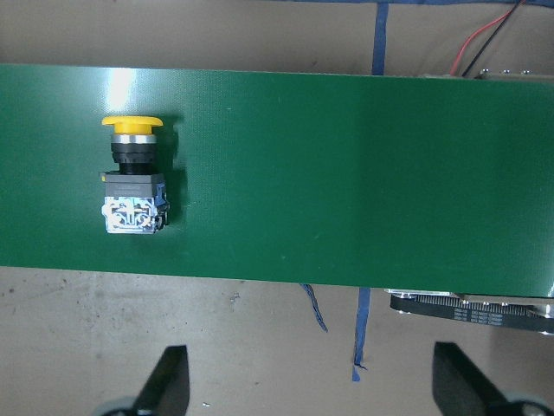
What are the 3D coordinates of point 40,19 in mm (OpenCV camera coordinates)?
(-211, -167, 354)

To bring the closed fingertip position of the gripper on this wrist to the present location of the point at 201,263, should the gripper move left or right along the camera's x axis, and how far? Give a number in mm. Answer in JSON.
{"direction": "left", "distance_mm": 69}

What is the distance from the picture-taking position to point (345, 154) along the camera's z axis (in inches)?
11.33

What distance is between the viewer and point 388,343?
14.57 inches

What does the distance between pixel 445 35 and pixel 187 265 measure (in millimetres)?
286

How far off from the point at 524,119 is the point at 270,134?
178 mm

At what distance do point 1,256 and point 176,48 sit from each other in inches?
8.62

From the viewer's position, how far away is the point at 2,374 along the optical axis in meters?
0.39

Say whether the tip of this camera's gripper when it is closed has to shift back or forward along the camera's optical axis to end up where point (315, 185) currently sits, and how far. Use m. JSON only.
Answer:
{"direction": "forward", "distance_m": 0.130}

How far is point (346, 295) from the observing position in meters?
0.37

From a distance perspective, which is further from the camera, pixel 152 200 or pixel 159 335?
pixel 159 335

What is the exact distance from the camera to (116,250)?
299 mm

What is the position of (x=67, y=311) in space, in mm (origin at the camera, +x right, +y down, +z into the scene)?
(-199, 98, 379)

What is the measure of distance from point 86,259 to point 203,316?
0.401 feet

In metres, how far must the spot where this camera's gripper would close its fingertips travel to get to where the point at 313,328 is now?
0.22

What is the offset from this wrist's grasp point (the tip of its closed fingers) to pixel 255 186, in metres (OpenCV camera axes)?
(-0.028, -0.073, 0.132)

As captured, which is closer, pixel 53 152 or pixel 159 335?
pixel 53 152

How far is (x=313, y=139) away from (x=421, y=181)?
8.3cm

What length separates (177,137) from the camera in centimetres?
29.2

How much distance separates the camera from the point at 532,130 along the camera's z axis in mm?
282

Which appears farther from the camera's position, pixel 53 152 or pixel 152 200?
pixel 53 152

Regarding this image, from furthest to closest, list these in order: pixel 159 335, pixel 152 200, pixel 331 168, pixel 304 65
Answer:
pixel 159 335 > pixel 304 65 > pixel 331 168 > pixel 152 200

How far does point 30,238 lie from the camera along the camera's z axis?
301 mm

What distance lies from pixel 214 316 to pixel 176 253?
0.10 metres

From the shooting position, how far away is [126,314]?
377 mm

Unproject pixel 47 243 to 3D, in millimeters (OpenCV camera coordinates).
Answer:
(-173, 26, 301)

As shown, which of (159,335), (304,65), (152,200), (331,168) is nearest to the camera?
(152,200)
